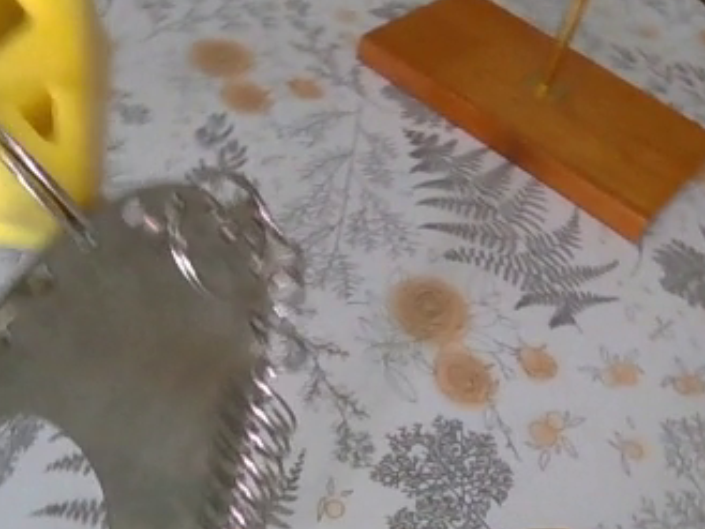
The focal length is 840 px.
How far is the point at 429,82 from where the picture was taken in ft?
1.673

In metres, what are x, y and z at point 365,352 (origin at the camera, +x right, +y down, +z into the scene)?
(0.006, 0.040, 0.381)

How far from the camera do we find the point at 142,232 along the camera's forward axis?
0.128m

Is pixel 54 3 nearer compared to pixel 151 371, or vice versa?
pixel 54 3

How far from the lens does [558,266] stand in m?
0.443

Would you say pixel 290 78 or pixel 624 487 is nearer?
pixel 624 487

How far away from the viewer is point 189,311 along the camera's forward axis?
0.455 feet

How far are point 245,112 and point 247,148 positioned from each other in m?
0.033

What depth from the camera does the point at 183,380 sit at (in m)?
0.145

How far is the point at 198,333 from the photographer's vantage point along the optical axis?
14.2cm

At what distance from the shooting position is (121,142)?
44.5 centimetres

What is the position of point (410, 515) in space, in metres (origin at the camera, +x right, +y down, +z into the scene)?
(0.023, 0.099, 0.330)

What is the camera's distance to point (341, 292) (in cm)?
40.2

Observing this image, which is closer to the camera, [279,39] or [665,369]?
[665,369]

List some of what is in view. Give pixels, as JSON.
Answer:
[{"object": "keyring", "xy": [136, 363]}]

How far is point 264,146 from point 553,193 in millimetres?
168

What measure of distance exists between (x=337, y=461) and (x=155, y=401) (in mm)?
207

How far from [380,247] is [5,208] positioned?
321 millimetres
